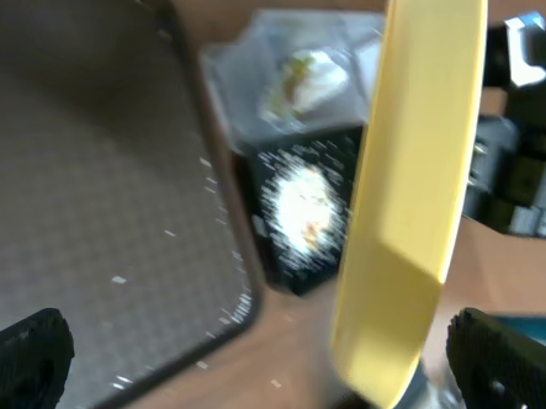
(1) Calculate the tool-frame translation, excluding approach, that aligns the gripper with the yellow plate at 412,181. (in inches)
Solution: The sideways and vertical offset from the gripper's axis to the yellow plate at 412,181 is 1.7 inches right and 1.0 inches up.
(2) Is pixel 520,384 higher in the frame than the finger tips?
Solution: No.
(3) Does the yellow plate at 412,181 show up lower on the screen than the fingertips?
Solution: No.
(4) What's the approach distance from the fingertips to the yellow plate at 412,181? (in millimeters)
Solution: Only counting the approach direction, the yellow plate at 412,181 is forward of the fingertip plane by 28 millimeters.
